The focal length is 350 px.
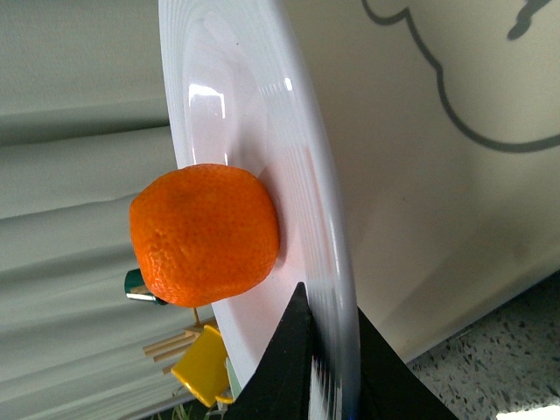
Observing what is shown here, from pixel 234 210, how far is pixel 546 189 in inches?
3.95

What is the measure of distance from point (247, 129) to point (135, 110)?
233 mm

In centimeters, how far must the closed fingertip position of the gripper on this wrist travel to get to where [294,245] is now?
4.4

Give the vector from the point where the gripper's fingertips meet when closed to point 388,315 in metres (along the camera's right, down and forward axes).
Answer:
(0.031, 0.014, 0.025)

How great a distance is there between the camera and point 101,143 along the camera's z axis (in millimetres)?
357

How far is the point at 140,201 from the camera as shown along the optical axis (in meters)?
0.14

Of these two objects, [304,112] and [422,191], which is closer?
[304,112]

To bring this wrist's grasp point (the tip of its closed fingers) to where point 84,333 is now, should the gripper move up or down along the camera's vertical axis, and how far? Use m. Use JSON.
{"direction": "down", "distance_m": 0.220}

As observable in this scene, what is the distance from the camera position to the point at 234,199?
0.462ft

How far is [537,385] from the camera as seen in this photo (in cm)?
8.7

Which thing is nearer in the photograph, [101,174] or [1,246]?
[101,174]

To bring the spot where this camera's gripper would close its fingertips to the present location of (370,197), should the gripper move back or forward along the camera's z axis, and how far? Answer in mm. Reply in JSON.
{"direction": "forward", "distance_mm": 20}

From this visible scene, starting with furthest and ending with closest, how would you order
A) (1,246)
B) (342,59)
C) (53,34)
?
1. (1,246)
2. (53,34)
3. (342,59)

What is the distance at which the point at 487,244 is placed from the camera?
0.266 ft

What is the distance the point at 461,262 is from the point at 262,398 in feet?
0.20

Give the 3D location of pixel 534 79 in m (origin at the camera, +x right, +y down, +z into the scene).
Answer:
(0.047, -0.025, 0.063)

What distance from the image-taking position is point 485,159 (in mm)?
76

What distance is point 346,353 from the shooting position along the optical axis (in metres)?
0.07

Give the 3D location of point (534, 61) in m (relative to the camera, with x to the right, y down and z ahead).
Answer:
(0.046, -0.028, 0.063)

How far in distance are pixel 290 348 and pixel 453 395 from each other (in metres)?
0.07

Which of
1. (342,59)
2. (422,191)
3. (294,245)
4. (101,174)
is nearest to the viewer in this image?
(422,191)

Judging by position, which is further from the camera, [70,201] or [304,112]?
[70,201]

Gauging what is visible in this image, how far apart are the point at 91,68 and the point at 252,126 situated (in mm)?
204

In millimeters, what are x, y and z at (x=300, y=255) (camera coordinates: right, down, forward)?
(8, 17, 139)

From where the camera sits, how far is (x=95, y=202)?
1.367ft

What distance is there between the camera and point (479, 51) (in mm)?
72

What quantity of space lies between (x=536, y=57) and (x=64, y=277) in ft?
2.01
